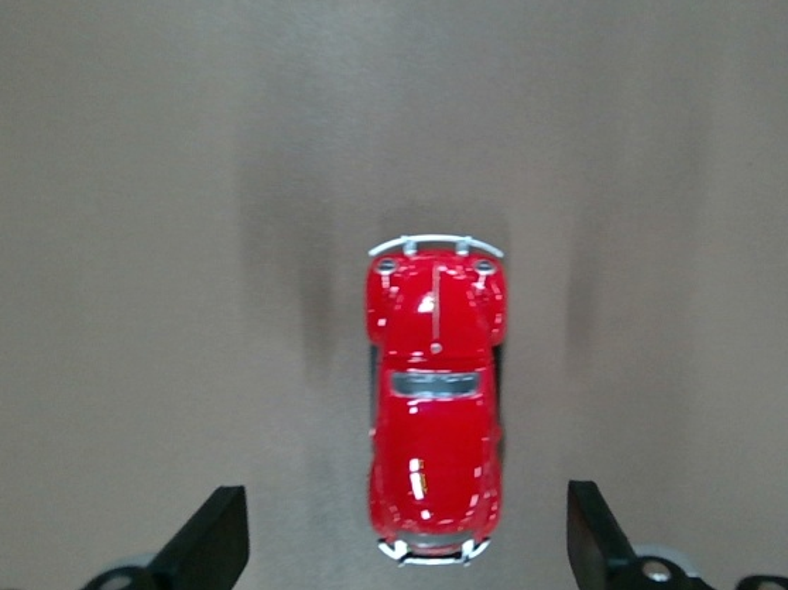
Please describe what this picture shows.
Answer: The picture shows an object viewed from above on a plain greyish surface, a red toy car with silver bumpers, with two black gripper fingers at the lower edge.
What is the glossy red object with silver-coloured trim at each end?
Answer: It is a toy car.
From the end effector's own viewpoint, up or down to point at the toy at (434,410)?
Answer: up
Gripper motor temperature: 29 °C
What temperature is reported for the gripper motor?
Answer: The gripper motor temperature is reported as 29 °C.
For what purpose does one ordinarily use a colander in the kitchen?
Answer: A colander is ordinarily used to drain liquid from food such as pasta or washed vegetables.
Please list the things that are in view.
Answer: Toy car, two gripper fingers, grey surface.
